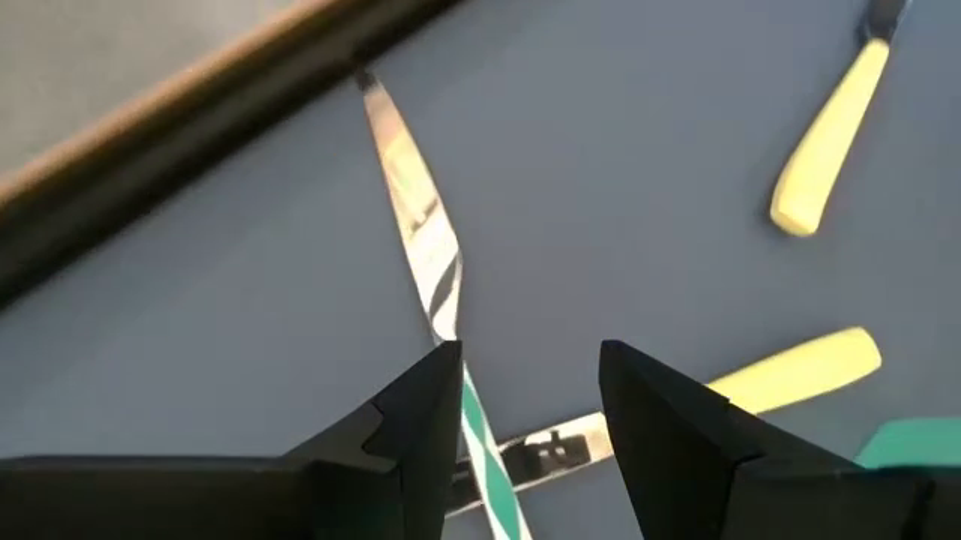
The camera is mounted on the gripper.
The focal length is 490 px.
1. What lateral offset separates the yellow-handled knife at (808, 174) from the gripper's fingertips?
right: 12.4cm
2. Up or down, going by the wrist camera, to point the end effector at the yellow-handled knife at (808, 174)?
up
